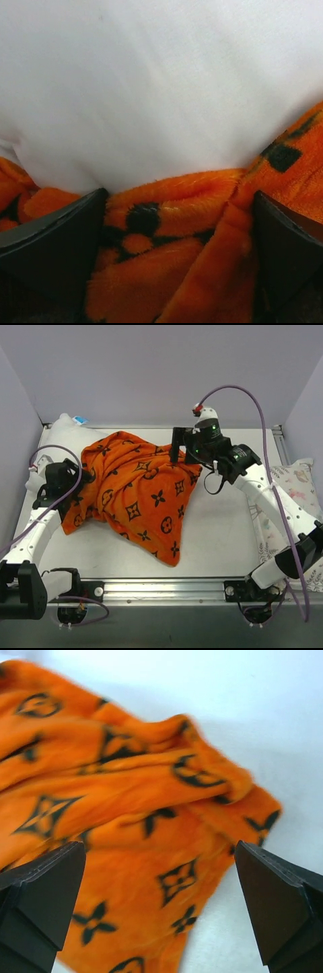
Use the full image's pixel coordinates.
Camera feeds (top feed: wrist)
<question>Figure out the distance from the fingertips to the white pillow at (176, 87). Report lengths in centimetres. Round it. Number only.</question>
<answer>6</answer>
